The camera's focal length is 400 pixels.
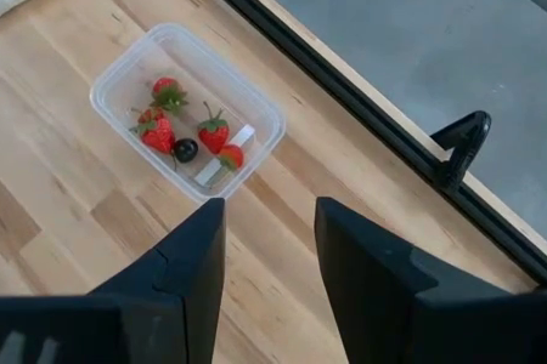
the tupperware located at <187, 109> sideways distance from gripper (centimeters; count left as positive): +6.5
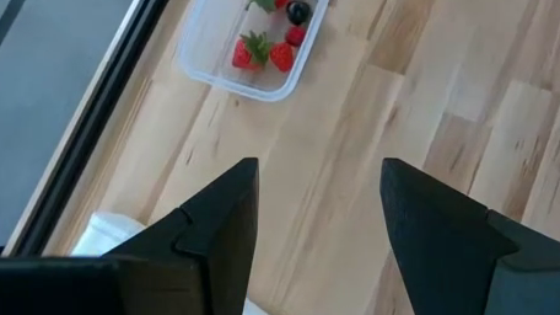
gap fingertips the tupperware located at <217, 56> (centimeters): 33.3
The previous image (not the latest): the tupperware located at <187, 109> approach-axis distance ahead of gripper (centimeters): 33.1
